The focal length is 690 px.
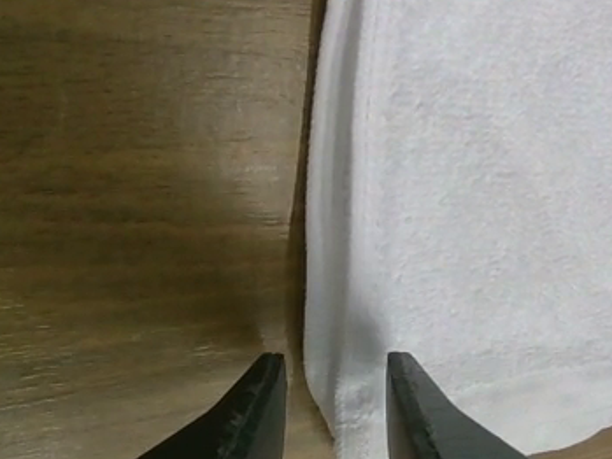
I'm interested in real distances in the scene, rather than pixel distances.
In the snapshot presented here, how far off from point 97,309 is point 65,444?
0.03 m

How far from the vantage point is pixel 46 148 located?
0.12 meters

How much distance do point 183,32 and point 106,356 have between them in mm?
66

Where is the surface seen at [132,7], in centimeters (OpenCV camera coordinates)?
(-2.9, -3.7, 11.9)

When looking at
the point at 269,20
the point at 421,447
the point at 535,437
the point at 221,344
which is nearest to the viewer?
the point at 421,447

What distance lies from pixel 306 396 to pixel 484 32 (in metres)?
0.09

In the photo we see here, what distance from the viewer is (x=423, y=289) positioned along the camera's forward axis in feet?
0.53

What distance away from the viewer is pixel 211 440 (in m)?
0.09

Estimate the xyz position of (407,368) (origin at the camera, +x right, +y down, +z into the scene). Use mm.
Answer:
(19, 26, 125)

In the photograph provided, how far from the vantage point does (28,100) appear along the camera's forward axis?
118mm

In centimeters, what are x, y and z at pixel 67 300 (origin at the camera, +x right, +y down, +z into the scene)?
(-4.6, 1.4, 13.3)

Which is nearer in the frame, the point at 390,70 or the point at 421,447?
the point at 421,447

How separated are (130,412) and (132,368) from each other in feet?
0.04

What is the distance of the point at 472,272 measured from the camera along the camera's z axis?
166mm

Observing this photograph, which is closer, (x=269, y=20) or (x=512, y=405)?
(x=269, y=20)

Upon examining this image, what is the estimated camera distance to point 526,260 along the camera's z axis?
0.17 meters

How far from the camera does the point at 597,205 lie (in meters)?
0.18

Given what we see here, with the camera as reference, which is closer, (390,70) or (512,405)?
(390,70)

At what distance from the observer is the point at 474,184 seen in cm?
15.6

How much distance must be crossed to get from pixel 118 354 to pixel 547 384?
0.13 m

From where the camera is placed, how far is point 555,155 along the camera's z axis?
163mm

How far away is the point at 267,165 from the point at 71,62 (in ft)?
0.13

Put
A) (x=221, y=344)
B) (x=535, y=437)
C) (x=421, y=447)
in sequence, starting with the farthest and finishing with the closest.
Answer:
(x=535, y=437) > (x=221, y=344) > (x=421, y=447)
